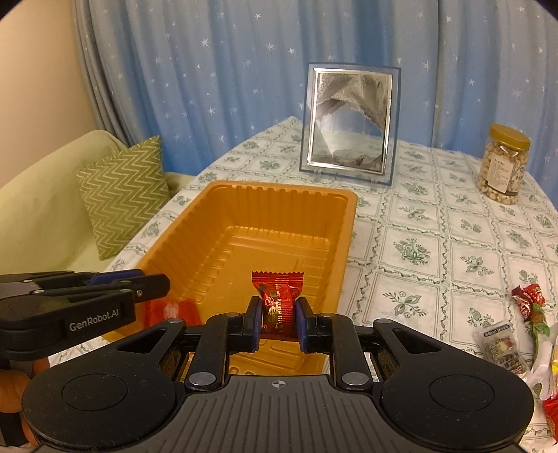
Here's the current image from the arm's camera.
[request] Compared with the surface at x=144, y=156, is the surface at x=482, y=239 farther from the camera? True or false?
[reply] False.
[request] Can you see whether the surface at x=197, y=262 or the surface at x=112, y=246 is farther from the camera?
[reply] surface at x=112, y=246
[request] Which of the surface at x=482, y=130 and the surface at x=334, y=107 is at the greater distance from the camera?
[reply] surface at x=482, y=130
